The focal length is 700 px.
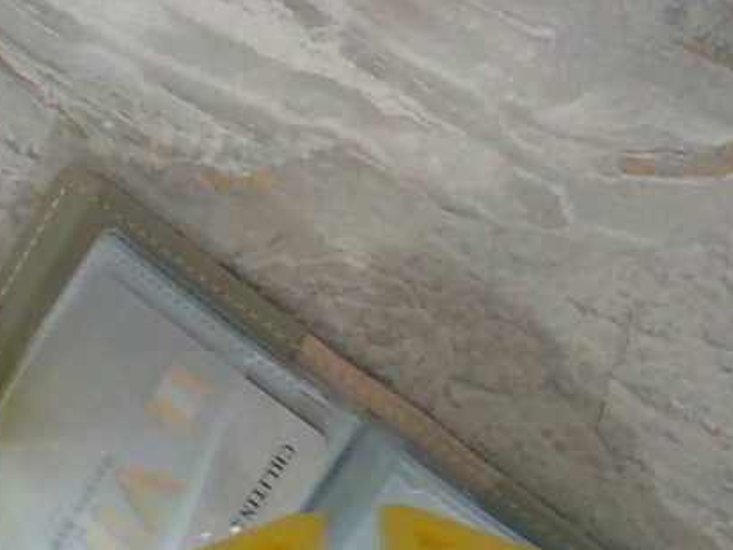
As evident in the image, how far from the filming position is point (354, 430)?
0.414 ft

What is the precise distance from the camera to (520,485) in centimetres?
12.6

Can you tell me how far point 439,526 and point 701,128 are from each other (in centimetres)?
8.1

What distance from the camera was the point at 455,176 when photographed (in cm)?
12.5

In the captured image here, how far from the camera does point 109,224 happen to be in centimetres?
13.5

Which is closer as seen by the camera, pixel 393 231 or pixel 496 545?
pixel 496 545

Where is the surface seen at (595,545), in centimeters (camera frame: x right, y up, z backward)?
(4.1, -4.8, -12.4)

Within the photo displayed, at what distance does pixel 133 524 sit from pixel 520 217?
0.09m

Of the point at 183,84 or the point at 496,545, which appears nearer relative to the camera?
the point at 496,545

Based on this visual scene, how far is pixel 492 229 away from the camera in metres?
0.12

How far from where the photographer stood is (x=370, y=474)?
0.410ft

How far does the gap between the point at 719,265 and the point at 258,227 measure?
0.08 metres

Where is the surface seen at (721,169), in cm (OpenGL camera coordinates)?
(6.0, 1.8, -11.9)

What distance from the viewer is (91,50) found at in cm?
13.5

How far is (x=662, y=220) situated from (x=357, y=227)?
0.174 ft

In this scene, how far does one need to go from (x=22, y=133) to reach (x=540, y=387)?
113mm

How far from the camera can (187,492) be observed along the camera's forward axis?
0.12 m

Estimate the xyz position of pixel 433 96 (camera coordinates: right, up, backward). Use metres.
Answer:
(0.012, 0.032, -0.125)

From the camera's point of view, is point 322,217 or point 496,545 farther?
point 322,217

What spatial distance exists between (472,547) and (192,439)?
63mm

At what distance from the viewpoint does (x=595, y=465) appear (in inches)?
4.86
